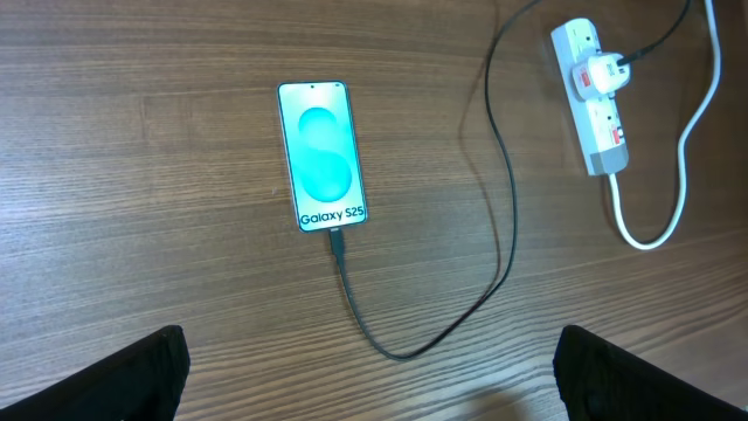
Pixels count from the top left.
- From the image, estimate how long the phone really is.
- 143 millimeters
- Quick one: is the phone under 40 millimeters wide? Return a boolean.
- false
